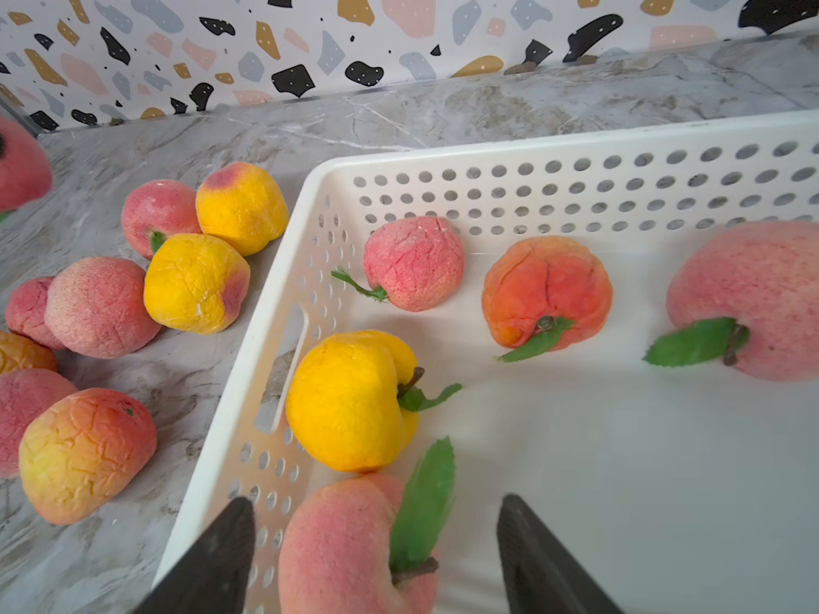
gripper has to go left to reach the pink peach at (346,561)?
yes
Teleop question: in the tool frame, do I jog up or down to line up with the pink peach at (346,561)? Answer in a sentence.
In the gripper frame, the vertical direction toward the pink peach at (346,561) is down.
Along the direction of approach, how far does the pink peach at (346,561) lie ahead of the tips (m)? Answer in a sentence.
The forward distance from the fingertips along the gripper's pointing direction to the pink peach at (346,561) is 0.022 metres.
